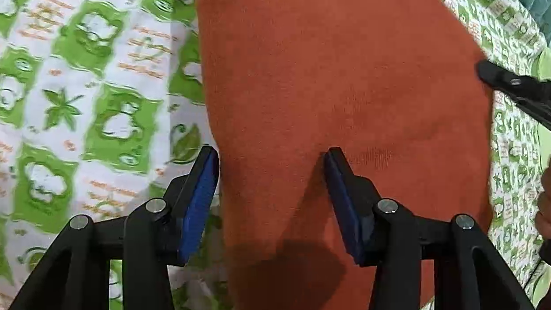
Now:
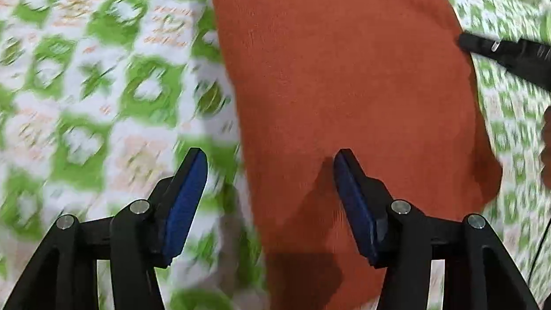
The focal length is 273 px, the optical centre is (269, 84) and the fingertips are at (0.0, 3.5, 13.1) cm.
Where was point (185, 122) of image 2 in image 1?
[158, 167]
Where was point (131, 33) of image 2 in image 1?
[103, 55]
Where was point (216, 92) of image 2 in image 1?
[195, 137]
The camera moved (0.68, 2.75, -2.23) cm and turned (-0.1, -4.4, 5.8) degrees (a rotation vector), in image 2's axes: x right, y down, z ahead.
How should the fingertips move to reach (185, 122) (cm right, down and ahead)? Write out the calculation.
Match in image 1: (158, 167)
Lens distortion: too large to triangulate
Depth by eye: about 16.1 cm
Right of the camera: about -5.2 cm
Down from the camera: about 2.3 cm
From the fingertips = (right, down, depth) - fingertips = (-5.2, 2.3, 16.1) - (0.0, 3.5, 13.1) = (-5.2, -1.2, 3.0) cm
Between the fingers? no
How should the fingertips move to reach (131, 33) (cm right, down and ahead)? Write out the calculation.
Match in image 1: (103, 55)
Lens distortion: too large to triangulate
Depth by eye: about 16.8 cm
Right of the camera: about -9.5 cm
Down from the camera: about -3.5 cm
From the fingertips = (right, down, depth) - fingertips = (-9.5, -3.5, 16.8) - (0.0, 3.5, 13.1) = (-9.5, -7.0, 3.7) cm
Between the fingers? no
